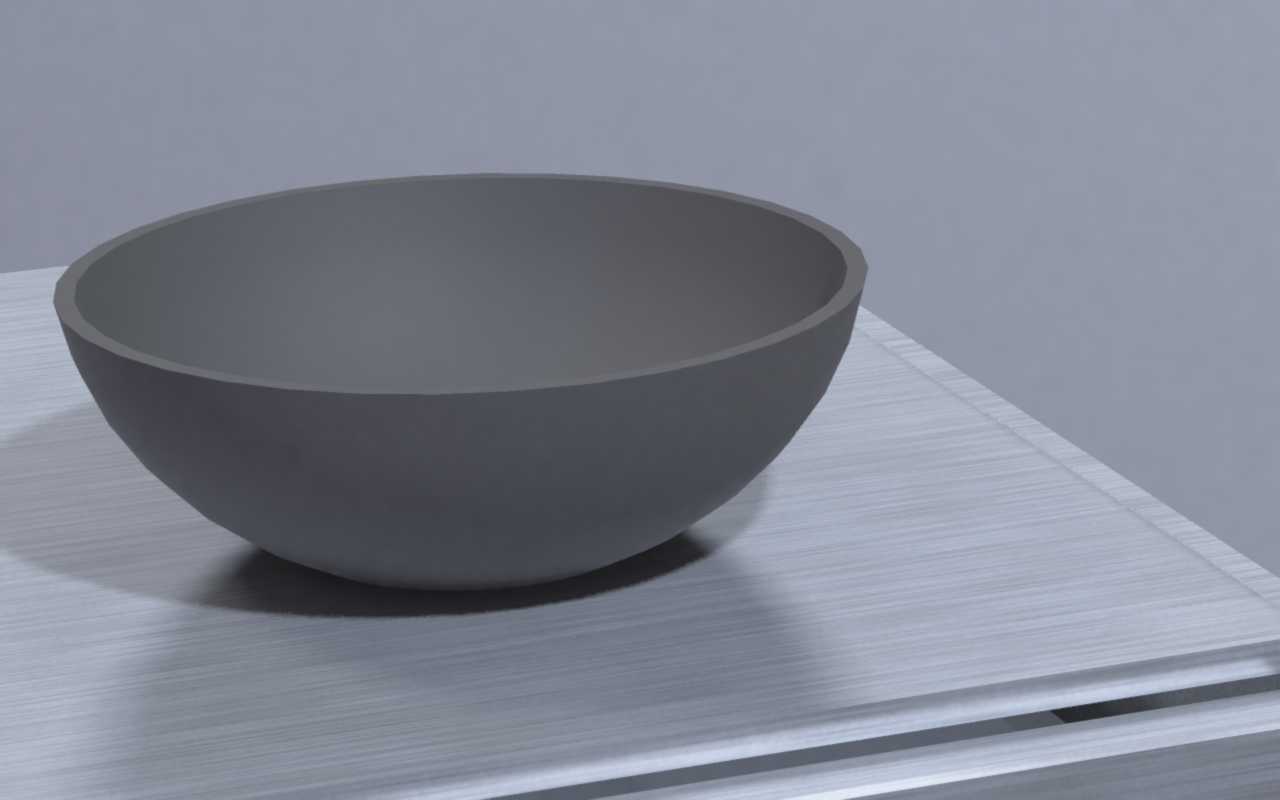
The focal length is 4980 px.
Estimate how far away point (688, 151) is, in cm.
333.4
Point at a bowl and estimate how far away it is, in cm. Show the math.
Pixel: (463, 322)
Opposite edges: (93, 397), (837, 367)
Span in pixels = √((837 - 93)² + (397 - 367)²) = 745 px
Real span ≈ 10.6 cm
Distance = focal length · real span / span in pixels = 4980 · 10.6 / 745 = 70.9 cm
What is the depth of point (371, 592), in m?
0.713
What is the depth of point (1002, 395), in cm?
328.4
